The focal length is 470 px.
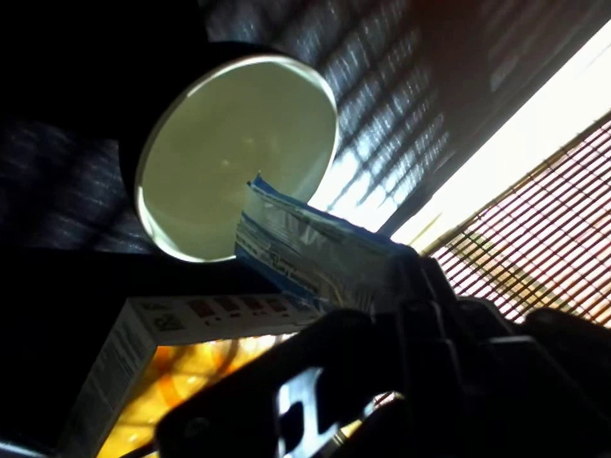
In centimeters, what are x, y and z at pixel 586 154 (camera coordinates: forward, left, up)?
(107.2, -66.8, 17.8)

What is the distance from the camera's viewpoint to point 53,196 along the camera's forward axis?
252 millimetres

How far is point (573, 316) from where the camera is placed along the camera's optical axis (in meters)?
0.118

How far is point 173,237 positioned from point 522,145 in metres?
1.050

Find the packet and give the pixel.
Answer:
[320, 247]

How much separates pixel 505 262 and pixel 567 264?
5.15 inches

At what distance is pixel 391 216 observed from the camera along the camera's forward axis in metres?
0.514

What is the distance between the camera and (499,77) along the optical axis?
483 mm

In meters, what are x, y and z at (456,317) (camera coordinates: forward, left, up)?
(0.122, -0.040, -0.024)

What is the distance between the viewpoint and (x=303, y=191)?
0.282m

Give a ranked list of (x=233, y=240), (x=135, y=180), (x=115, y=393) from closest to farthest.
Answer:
(x=135, y=180)
(x=233, y=240)
(x=115, y=393)

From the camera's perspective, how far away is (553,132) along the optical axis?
3.677 feet

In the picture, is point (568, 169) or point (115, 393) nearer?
point (115, 393)

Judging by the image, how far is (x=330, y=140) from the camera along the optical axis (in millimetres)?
263

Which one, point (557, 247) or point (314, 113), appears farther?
point (557, 247)

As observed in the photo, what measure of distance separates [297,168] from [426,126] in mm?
222

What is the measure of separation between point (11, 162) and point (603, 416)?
9.83 inches

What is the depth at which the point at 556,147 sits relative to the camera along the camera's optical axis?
1.103m
